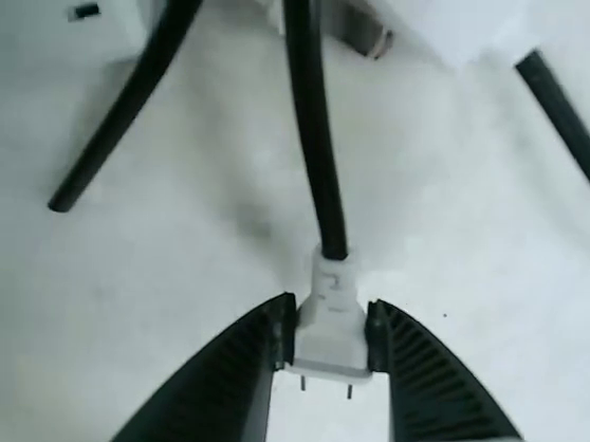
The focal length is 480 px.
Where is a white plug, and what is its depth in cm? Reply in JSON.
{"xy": [330, 343], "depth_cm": 11.7}
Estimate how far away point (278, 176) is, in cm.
12.1
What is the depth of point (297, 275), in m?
0.135
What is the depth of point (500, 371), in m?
0.149
